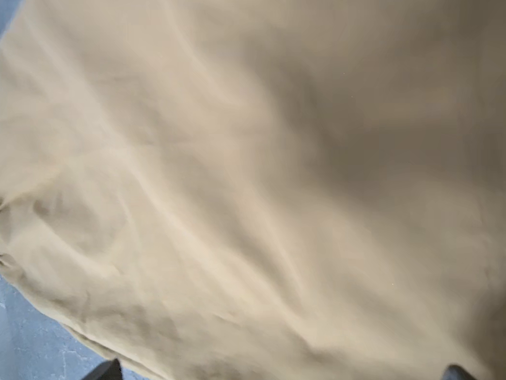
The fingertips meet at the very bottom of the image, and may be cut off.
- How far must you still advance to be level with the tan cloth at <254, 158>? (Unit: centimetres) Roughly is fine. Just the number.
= 6
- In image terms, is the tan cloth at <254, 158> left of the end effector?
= yes
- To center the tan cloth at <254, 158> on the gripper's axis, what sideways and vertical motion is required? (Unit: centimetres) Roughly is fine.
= 1 to the left / 4 up
